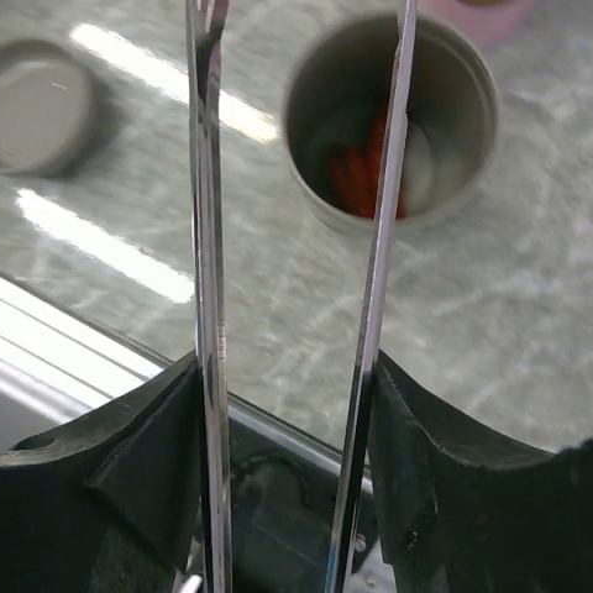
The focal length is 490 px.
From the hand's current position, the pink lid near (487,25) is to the right.
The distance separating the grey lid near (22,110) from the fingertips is 367 mm.
